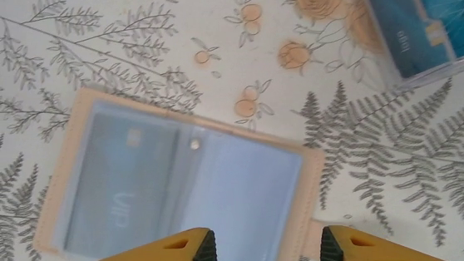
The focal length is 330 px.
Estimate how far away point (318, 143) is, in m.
0.202
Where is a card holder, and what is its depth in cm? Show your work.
Location: (145, 174)
Edge pixels: (58, 164), (305, 238)
Span in the image = √((305 − 58)² + (238 − 164)²) = 258 px
Physical span ≈ 16.3 cm
Distance = focal length × physical span ÷ span in the image = 330 × 16.3 ÷ 258 = 20.8 cm
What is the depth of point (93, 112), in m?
0.206
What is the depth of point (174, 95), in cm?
20.9
